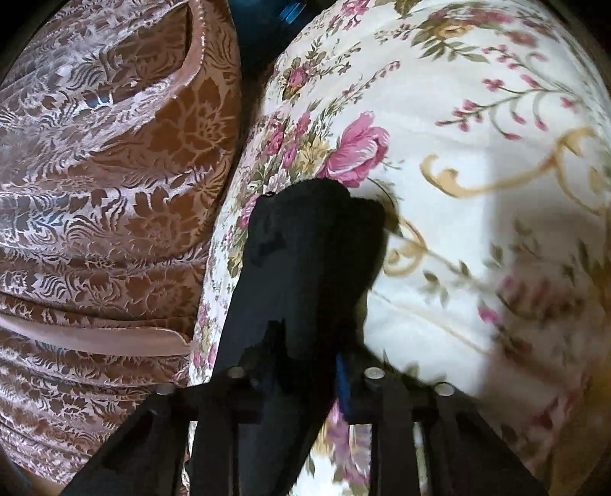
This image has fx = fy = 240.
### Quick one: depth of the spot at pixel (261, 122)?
34.0cm

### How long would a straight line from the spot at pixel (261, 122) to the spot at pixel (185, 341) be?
52.5cm

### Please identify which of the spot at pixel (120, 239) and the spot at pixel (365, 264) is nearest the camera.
the spot at pixel (365, 264)

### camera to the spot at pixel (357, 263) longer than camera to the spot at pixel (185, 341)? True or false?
false

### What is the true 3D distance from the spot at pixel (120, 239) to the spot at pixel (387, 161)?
54.1cm

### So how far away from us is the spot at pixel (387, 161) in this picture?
10.8cm

